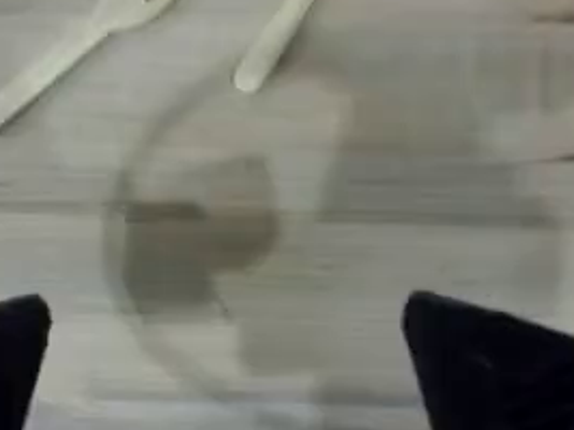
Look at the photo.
> Camera-to-surface at 149,56 range?
roughly 35.2 centimeters
> Camera-to-surface at 467,145 range?
roughly 36.4 centimeters
> Camera-to-surface at 437,16 range?
roughly 35.7 centimeters
> Camera-to-surface at 493,304 range?
roughly 37.2 centimeters
> Camera-to-surface at 84,52 range?
roughly 34.6 centimeters
